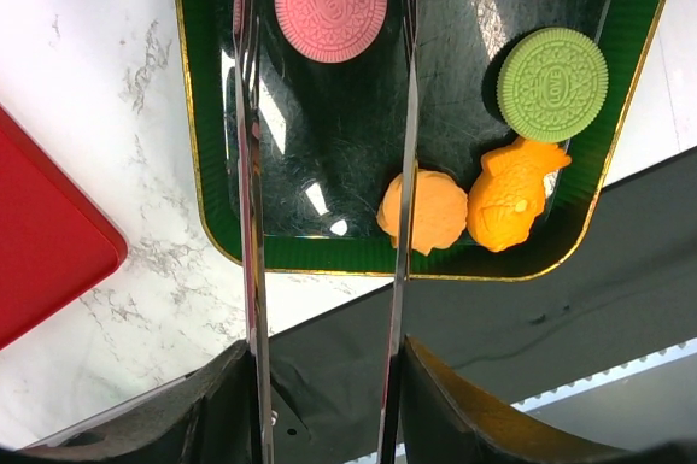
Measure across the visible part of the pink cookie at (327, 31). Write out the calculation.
True size: about 3.9 cm
Opposite edges: (282, 31), (378, 31)
Apparent size = 378 - 282 = 96 px
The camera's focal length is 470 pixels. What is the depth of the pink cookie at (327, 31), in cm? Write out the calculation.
Depth = focal length * true size / apparent size = 470 * 3.9 / 96 = 19.1 cm
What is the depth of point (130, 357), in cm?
29.7
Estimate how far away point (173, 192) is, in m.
0.240
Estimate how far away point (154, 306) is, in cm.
27.6
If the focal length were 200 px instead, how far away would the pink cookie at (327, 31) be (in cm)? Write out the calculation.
Depth = focal length * true size / apparent size = 200 * 3.9 / 96 = 8.1 cm
